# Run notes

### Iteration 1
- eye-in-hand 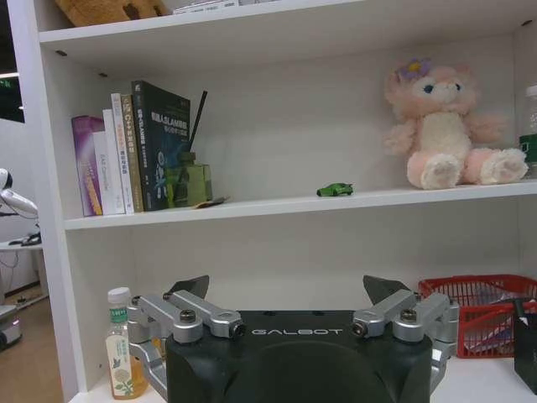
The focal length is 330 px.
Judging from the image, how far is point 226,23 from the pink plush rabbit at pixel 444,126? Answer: It's about 46 centimeters.
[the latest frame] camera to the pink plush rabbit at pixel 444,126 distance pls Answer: It's 65 centimeters away.

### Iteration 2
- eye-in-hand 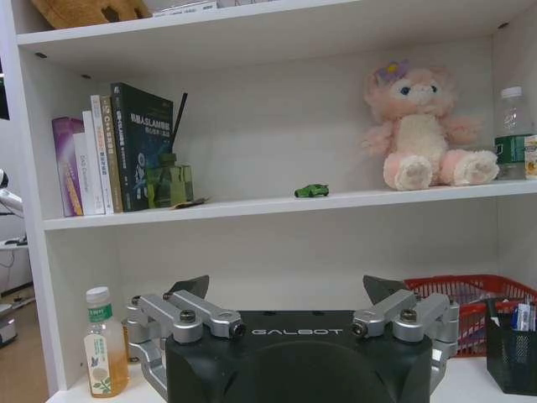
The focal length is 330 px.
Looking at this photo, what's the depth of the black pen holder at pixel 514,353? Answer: That's 54 centimeters.
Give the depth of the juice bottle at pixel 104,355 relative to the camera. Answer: Maybe 62 centimeters.
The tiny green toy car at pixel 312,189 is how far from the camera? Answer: It's about 63 centimeters away.
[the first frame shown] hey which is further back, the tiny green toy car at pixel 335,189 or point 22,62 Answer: I'd go with point 22,62.
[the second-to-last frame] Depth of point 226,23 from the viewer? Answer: Somewhere near 58 centimeters.

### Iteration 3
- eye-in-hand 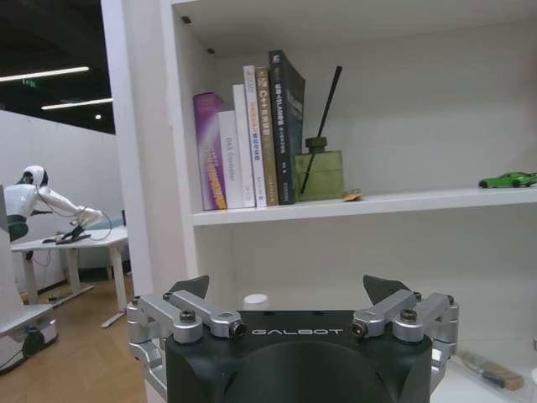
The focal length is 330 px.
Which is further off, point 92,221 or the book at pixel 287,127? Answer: Point 92,221, I'd say.
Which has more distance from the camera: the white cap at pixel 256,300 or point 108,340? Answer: My answer is point 108,340.
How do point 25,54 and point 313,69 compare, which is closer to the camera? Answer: That's point 313,69.
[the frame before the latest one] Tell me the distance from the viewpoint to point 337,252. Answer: It's roughly 83 centimeters from the lens.
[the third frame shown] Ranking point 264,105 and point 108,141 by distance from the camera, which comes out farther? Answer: Looks like point 108,141.
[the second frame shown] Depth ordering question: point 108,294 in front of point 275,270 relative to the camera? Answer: yes
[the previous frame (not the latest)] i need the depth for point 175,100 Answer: The depth is 83 centimeters.
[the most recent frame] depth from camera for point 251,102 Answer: Around 56 centimeters.
